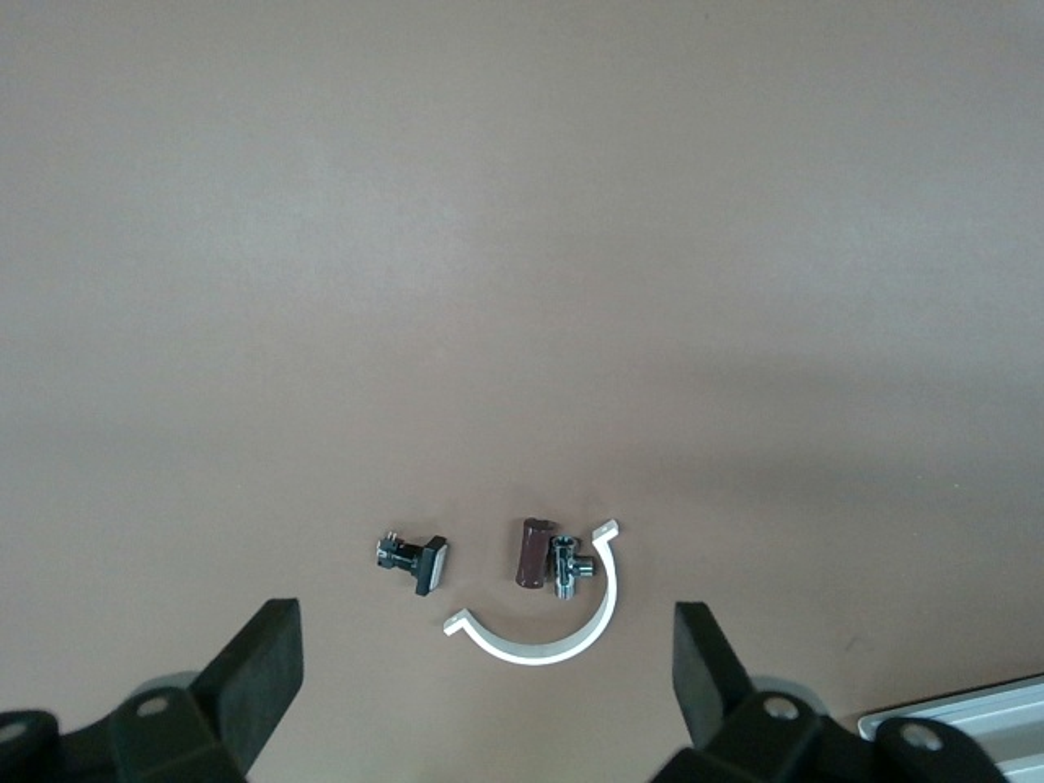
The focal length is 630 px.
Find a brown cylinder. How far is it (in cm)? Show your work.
Location: (539, 530)
Edges: (526, 587), (540, 520)
Span in pixels = √((540 − 526)² + (587 − 520)²) = 68 px
True span ≈ 6.5 cm
Distance from the camera = focal length × true span / span in pixels = 630 × 6.5 / 68 = 60.2 cm
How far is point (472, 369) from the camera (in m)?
0.594
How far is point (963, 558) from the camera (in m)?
0.603
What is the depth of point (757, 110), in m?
0.545
